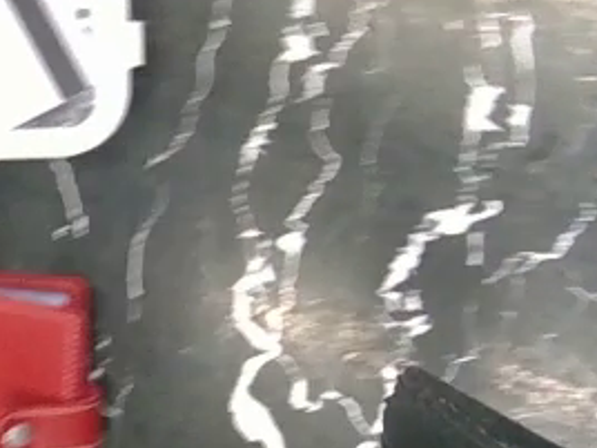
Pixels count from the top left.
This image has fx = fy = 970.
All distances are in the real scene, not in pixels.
* **the spot at column 324, row 177 / the spot at column 268, row 268 distance:** 4 cm
* **the spot at column 246, row 371 z distance from camera:** 37 cm
* **est. distance the spot at column 14, row 5 to the spot at column 174, row 128:** 7 cm
* **the spot at column 14, row 5 depth value:** 33 cm
* **depth of the spot at column 359, row 402:** 37 cm
